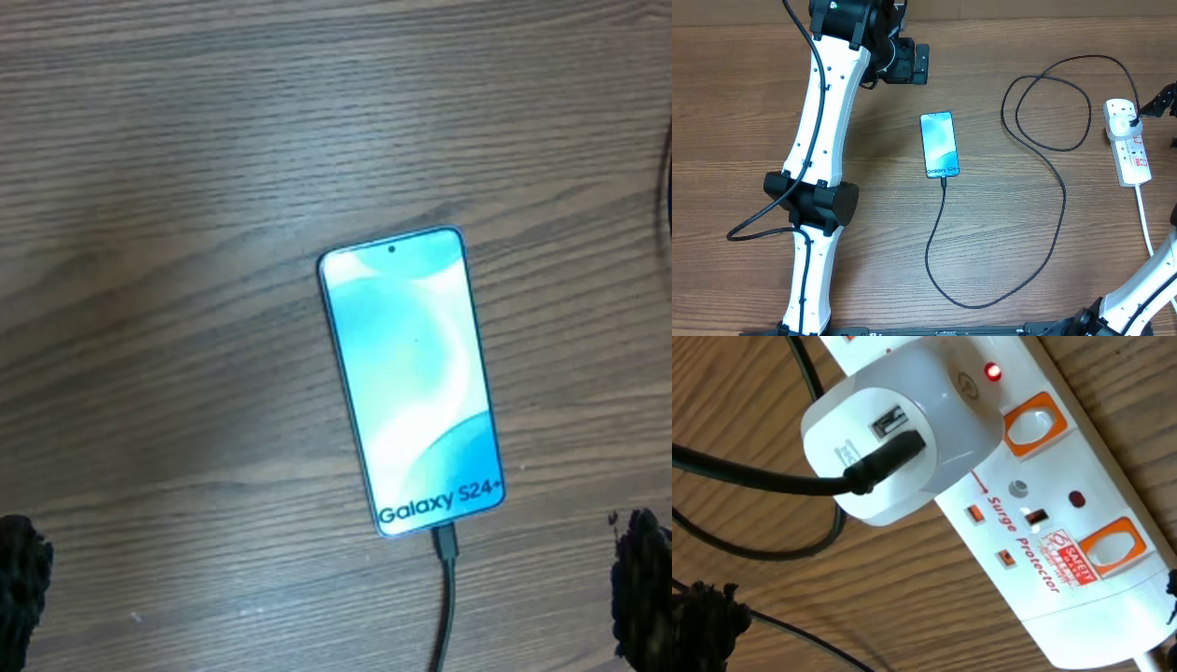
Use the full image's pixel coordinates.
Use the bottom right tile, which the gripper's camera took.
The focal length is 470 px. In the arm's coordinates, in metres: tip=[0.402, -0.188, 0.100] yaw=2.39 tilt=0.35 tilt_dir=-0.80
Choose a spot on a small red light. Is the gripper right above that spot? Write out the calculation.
Small red light: at (994, 372)
Spot straight below the gripper: (1040, 455)
Offset right in the picture ≈ -0.018 m
Offset up in the picture ≈ 0.028 m
Picture right, in the arm's axes = (cos(yaw), sin(yaw)) = (cos(2.39), sin(2.39)) = (-0.731, 0.683)
Picture up, in the arm's axes = (-sin(yaw), cos(yaw)) = (-0.683, -0.731)
Move = offset right × picture right + offset up × picture up = -0.018 × (-0.731, 0.683) + 0.028 × (-0.683, -0.731) = (-0.006, -0.033) m
New position = tip + move = (0.402, -0.188) + (-0.006, -0.033) = (0.396, -0.221) m
Distance to move = √((-0.006)² + (-0.033)²) = 0.034 m
Lined up (within 0.02 m)? 0.034 ≥ 0.02, so no
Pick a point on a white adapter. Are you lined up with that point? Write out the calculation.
White adapter: at (958, 428)
Spot straight below the gripper: (1040, 455)
Offset right in the picture ≈ -0.019 m
Offset up in the picture ≈ 0.019 m
Picture right, in the arm's axes = (cos(yaw), sin(yaw)) = (cos(2.39), sin(2.39)) = (-0.731, 0.683)
Picture up, in the arm's axes = (-sin(yaw), cos(yaw)) = (-0.683, -0.731)
Move = offset right × picture right + offset up × picture up = -0.019 × (-0.731, 0.683) + 0.019 × (-0.683, -0.731) = (0.001, -0.027) m
New position = tip + move = (0.402, -0.188) + (0.001, -0.027) = (0.403, -0.215) m
Distance to move = √(0.001² + (-0.027)²) = 0.027 m
Lined up (within 0.02 m)? 0.027 ≥ 0.02, so no
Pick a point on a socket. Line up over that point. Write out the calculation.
Socket: at (1079, 544)
Spot straight below the gripper: (1040, 455)
Offset right in the picture ≈ 0.017 m
Offset up in the picture ≈ -0.033 m
Picture right, in the arm's axes = (cos(yaw), sin(yaw)) = (cos(2.39), sin(2.39)) = (-0.731, 0.683)
Picture up, in the arm's axes = (-sin(yaw), cos(yaw)) = (-0.683, -0.731)
Move = offset right × picture right + offset up × picture up = 0.017 × (-0.731, 0.683) + (-0.033) × (-0.683, -0.731) = (0.010, 0.036) m
New position = tip + move = (0.402, -0.188) + (0.010, 0.036) = (0.412, -0.152) m
Distance to move = √(0.010² + 0.036²) = 0.037 m
Already lined up (within 0.02 m)? 0.037 ≥ 0.02, so no
